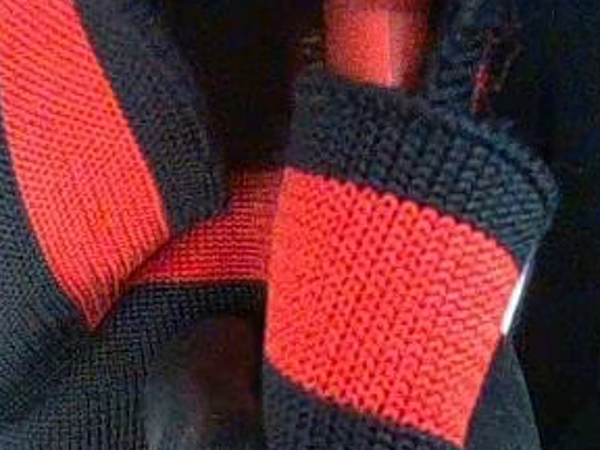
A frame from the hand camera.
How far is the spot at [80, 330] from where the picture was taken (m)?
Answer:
0.096 m
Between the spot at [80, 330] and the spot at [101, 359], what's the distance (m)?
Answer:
0.005 m
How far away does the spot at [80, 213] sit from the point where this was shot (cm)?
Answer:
8.5 cm
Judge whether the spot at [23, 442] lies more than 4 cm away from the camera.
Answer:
Yep
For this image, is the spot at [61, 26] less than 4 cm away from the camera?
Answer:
Nope
